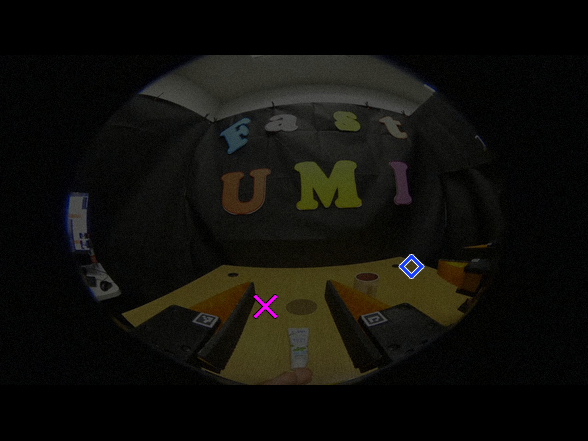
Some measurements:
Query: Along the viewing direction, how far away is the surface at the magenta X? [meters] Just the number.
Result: 0.365
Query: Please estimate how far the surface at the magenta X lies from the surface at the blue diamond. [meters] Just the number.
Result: 0.693
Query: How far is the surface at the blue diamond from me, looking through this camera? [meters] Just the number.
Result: 0.515
